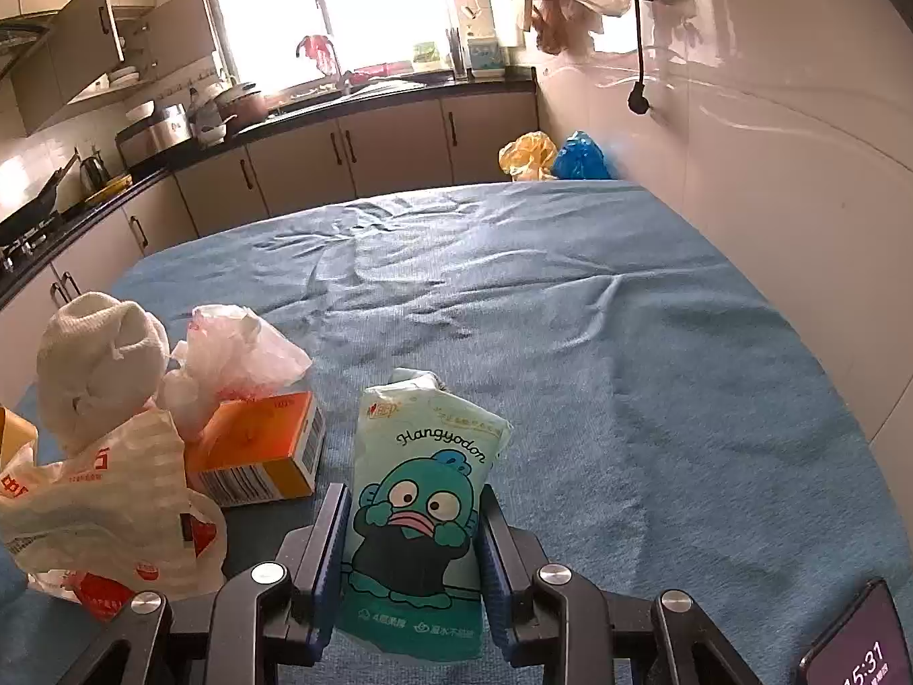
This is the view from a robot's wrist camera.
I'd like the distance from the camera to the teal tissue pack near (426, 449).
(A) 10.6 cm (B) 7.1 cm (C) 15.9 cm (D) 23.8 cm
A
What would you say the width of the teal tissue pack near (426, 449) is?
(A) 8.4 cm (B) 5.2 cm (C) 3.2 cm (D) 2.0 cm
C
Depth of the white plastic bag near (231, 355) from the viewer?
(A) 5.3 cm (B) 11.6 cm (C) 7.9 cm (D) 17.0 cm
D
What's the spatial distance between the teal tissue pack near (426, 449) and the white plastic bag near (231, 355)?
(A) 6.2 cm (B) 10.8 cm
B
